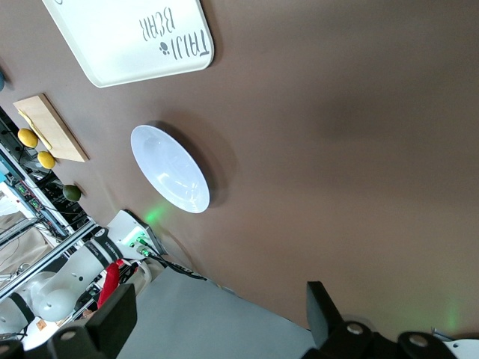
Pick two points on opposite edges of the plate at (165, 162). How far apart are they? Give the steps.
Physical size ≈ 21.5 cm
Edge pixels: (136, 127), (203, 210)
Size in the image = √((203 - 136)² + (210 - 127)²) = 107 px
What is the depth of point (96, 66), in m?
0.580
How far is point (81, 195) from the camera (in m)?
1.395
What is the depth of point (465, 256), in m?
0.344
